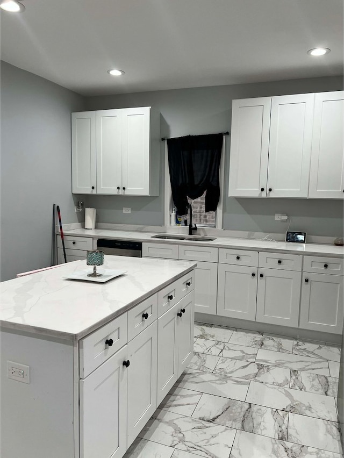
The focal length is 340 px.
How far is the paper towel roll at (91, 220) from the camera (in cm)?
479.3
